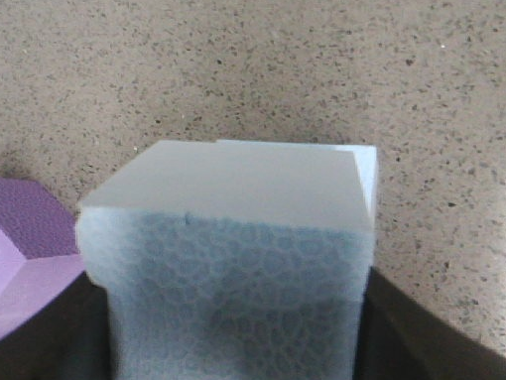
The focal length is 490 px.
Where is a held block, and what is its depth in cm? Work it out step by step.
Location: (231, 291)
Endpoints: (105, 289), (365, 289)
Size in the image = 365 - 105 = 260 px
Real size ≈ 5.0 cm
Distance = focal length · real size / size in the image = 490 · 5.0 / 260 = 9.4 cm
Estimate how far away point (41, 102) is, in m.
0.29
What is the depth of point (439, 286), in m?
0.21
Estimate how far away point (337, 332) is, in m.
0.09
